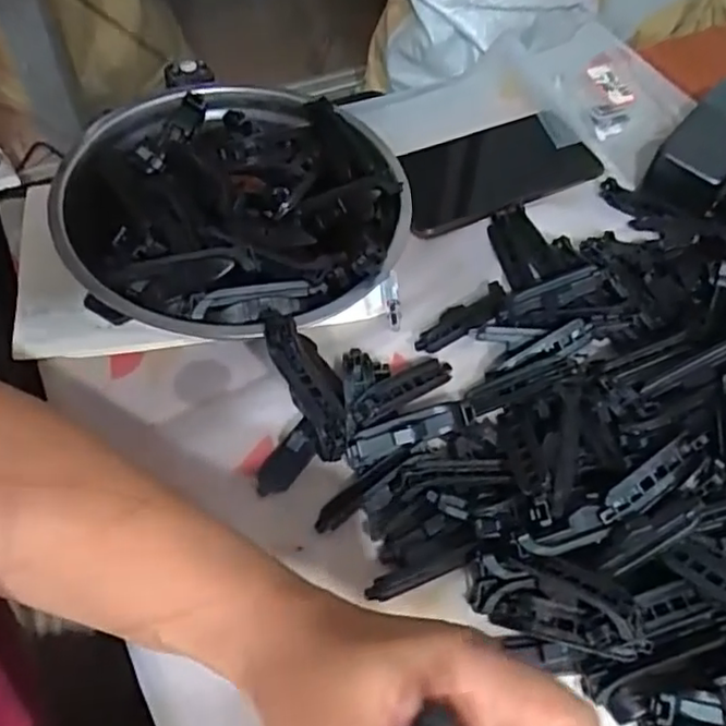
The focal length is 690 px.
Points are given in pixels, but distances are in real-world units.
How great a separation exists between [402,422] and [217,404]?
110mm

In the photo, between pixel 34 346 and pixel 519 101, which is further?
pixel 519 101

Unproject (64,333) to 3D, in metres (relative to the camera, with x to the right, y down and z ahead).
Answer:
(-0.177, -0.018, 0.419)

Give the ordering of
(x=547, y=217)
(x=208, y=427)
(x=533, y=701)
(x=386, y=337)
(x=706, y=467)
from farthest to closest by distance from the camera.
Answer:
(x=547, y=217), (x=386, y=337), (x=208, y=427), (x=706, y=467), (x=533, y=701)

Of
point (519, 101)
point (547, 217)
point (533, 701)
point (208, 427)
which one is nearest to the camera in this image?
point (533, 701)

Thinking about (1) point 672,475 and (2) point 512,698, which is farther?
(1) point 672,475

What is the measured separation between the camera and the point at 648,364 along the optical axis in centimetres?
40.9

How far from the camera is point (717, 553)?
1.098 feet

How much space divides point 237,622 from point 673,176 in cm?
42.9

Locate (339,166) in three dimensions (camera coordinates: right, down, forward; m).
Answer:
(-0.015, -0.124, 0.429)

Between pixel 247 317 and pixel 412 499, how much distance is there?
0.132 metres

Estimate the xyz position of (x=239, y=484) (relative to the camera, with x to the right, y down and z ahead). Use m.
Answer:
(-0.068, 0.066, 0.385)

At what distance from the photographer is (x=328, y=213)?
43.0cm

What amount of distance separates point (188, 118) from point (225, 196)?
0.337 ft

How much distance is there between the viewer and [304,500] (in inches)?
15.09

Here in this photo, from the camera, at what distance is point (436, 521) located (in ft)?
1.215

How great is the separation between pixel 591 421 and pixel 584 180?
0.223m

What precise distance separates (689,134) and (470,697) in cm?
44.4

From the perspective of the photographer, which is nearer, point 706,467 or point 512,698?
point 512,698

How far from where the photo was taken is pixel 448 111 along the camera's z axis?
21.80 inches

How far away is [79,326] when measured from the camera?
42.3cm

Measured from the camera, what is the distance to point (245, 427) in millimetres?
396

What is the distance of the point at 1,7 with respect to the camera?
1136mm
